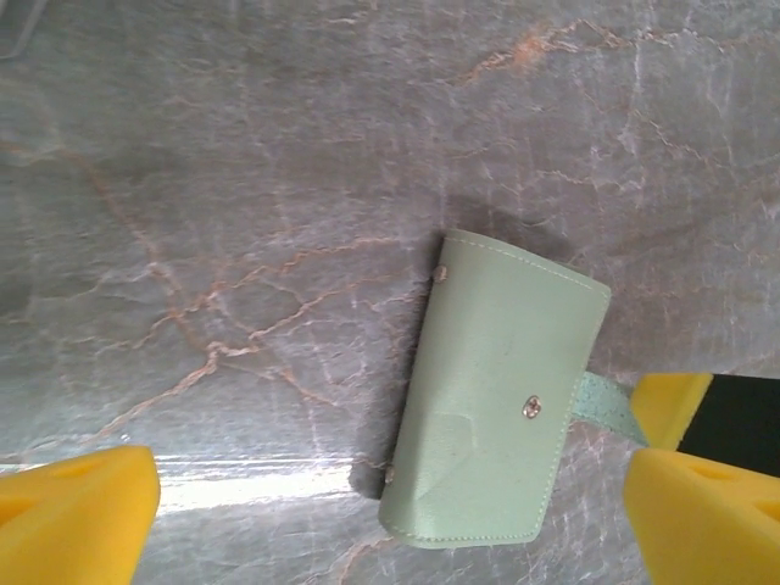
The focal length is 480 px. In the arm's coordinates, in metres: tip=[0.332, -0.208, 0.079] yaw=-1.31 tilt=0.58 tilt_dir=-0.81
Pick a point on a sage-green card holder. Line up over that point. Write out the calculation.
Sage-green card holder: pixel (500, 390)
Spot straight below the gripper: (284, 371)
Offset right in the picture ~ 0.071 m
Offset up in the picture ~ -0.015 m
Picture right, in the arm's axes = (cos(yaw), sin(yaw)) = (cos(-1.31), sin(-1.31)) = (0.258, -0.966)
Picture up, in the arm's axes = (-sin(yaw), cos(yaw)) = (0.966, 0.258)
Move = offset right * picture right + offset up * picture up = 0.071 * (0.258, -0.966) + (-0.015) * (0.966, 0.258) = (0.004, -0.072) m
Target = tip + move = (0.332, -0.208) + (0.004, -0.072) = (0.336, -0.280) m
Length of the move = sqrt(0.004**2 + (-0.072)**2) = 0.072 m
Lined up before moving (within 0.02 m)? 0.072 >= 0.02, so no
